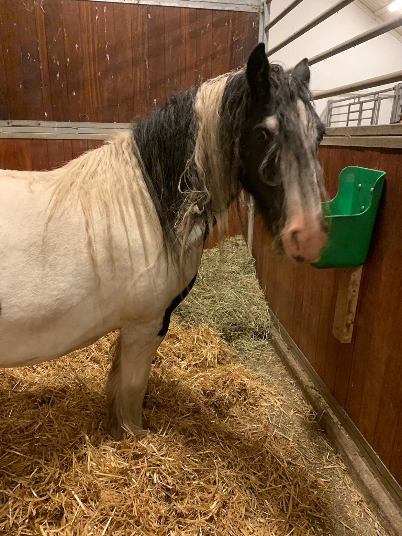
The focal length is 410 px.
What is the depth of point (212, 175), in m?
1.084
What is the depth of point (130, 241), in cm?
106.0
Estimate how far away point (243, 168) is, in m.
1.067
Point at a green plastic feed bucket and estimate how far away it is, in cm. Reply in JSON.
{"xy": [351, 218], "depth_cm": 122.9}
